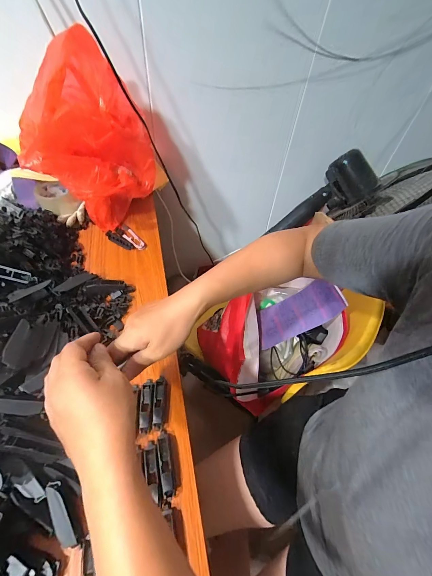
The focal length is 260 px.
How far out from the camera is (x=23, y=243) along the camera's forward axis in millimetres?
496

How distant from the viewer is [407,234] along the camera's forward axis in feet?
0.827

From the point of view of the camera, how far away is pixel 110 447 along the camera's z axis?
0.200 metres

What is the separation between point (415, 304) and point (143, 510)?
281 mm

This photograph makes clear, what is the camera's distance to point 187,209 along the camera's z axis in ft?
2.995

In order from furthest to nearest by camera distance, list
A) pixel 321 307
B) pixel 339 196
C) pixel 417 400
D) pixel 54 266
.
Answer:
1. pixel 339 196
2. pixel 321 307
3. pixel 54 266
4. pixel 417 400

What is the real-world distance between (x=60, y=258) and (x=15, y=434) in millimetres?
313

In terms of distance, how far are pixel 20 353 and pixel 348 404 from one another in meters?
0.417

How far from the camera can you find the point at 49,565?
27.8 cm

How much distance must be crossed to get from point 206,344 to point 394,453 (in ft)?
1.838

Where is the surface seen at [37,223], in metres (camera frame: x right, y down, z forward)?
(-0.357, -0.130, 0.525)

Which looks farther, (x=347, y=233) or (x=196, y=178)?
(x=196, y=178)

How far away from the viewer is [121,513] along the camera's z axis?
0.590 feet

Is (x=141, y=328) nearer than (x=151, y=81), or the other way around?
(x=141, y=328)

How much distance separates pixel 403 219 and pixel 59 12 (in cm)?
71.3

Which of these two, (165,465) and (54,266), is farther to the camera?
(54,266)

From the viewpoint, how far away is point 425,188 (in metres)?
0.767

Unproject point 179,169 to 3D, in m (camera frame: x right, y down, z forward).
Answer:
(-0.110, -0.356, 0.788)

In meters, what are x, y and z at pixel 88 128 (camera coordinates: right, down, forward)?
(-0.222, -0.277, 0.458)

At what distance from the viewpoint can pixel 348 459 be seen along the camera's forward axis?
0.245 metres

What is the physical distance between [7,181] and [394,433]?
0.823 meters

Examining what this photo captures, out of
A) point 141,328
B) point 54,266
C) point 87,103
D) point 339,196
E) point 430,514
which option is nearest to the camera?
point 430,514

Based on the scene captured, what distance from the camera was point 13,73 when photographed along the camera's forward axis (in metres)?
0.549
